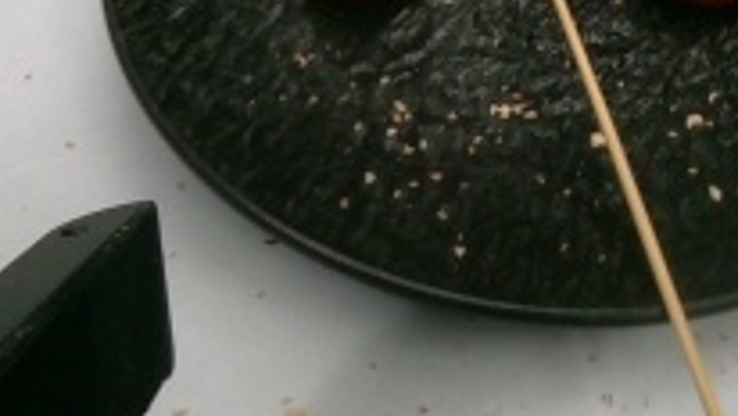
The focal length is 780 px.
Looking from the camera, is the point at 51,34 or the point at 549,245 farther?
the point at 51,34

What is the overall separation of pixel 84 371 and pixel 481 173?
10.3cm

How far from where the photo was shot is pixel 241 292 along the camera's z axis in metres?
0.166

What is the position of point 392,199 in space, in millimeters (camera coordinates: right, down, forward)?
(5, -2, 157)

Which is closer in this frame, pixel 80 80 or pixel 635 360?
pixel 635 360

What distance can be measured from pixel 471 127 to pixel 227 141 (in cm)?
5.3

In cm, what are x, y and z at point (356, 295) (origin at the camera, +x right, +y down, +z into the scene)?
(-0.2, 1.8, 16.5)

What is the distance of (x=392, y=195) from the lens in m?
0.157

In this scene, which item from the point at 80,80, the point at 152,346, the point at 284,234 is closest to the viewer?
the point at 152,346

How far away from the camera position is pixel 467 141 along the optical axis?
170 mm

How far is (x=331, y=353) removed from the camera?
15.9 centimetres

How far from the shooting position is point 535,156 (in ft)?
0.553

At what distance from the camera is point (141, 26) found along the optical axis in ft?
0.564

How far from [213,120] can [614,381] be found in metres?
0.098

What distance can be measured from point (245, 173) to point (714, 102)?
10.8cm

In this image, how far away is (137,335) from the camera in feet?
0.294

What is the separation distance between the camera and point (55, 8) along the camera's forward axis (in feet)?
0.668

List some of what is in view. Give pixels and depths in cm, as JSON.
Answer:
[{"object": "skewer", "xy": [617, 163], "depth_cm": 16.4}]
